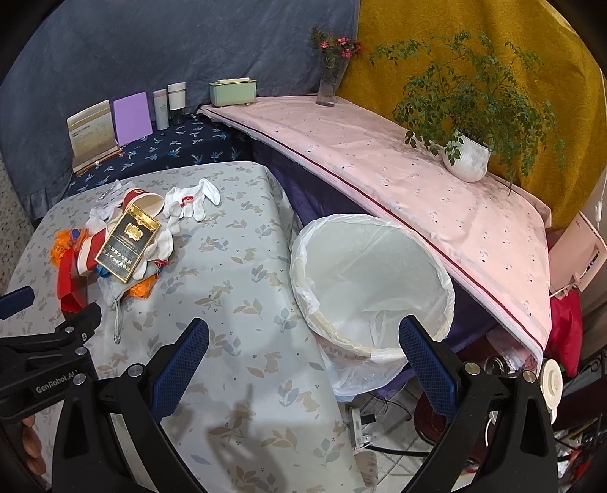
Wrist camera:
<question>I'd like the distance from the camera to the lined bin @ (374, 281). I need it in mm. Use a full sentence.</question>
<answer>The lined bin @ (374, 281) lies at roughly 473 millimeters from the camera.</answer>
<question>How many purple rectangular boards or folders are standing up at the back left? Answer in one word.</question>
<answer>One</answer>
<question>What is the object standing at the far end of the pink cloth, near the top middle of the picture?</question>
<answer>A vase of pinkish-red flowers</answer>
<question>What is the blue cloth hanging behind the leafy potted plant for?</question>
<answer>The cloth hanging behind the leafy potted plant is mustard yellow, not blue.</answer>
